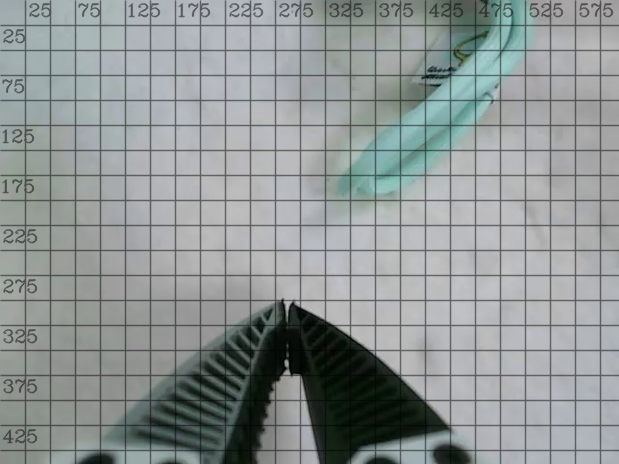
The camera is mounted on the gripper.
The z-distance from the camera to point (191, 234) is 17 cm.
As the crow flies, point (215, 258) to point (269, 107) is 7 cm.
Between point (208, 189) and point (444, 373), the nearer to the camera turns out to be point (444, 373).
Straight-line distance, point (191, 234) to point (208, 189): 2 cm.
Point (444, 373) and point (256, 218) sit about 9 cm from each other.
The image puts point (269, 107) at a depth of 18 cm.
